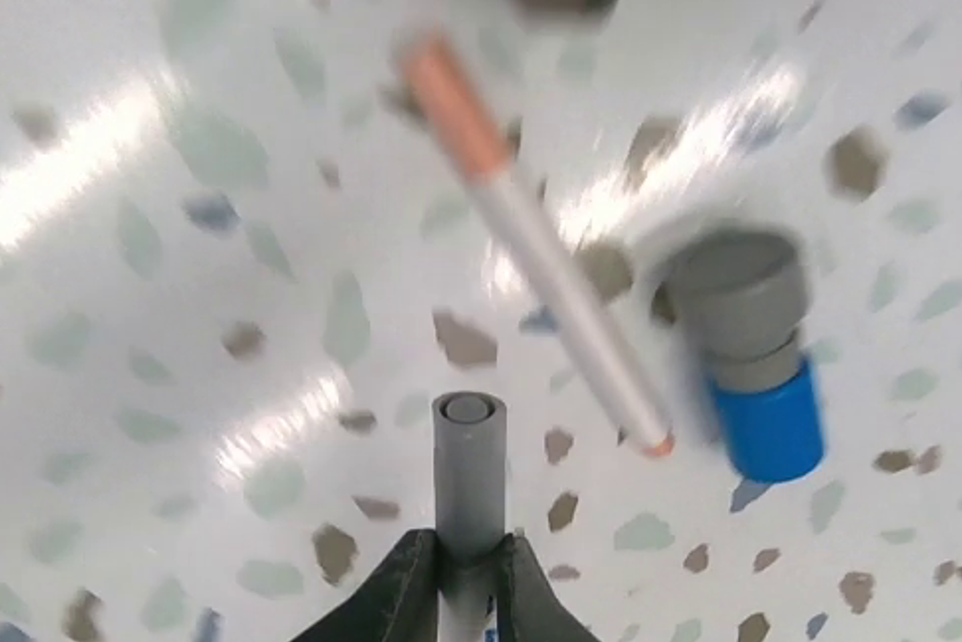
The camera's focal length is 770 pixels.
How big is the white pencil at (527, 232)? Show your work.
Real span ≈ 12.9 cm
Edges: (413, 42), (660, 455)
Span in pixels = sqrt((660 - 413)^2 + (455 - 42)^2) = 481 px
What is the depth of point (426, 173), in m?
0.182
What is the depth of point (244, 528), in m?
0.216
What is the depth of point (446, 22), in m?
0.169
